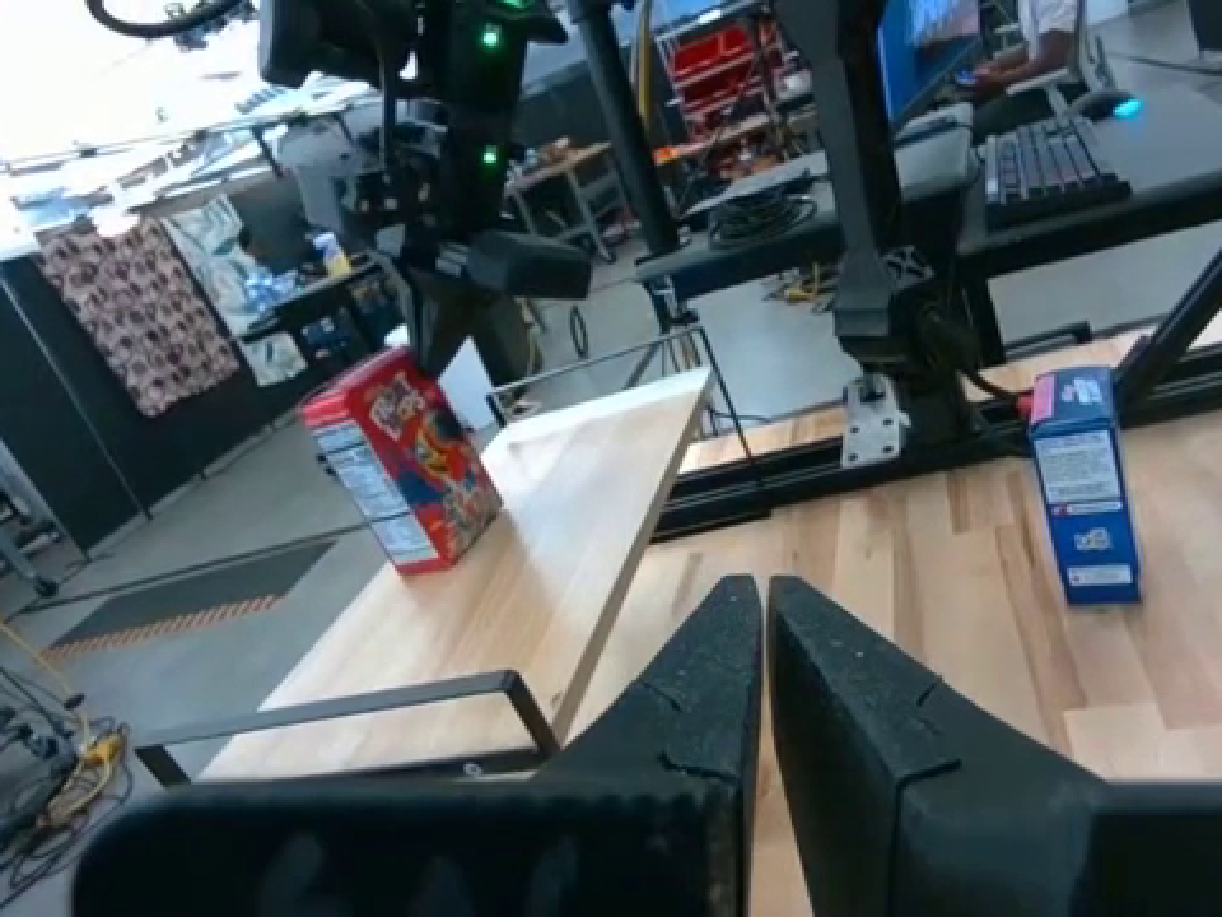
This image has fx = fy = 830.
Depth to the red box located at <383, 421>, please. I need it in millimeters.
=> 475 millimeters
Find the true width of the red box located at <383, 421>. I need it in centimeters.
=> 7.8 centimeters
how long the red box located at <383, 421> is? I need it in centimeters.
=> 12.6 centimeters
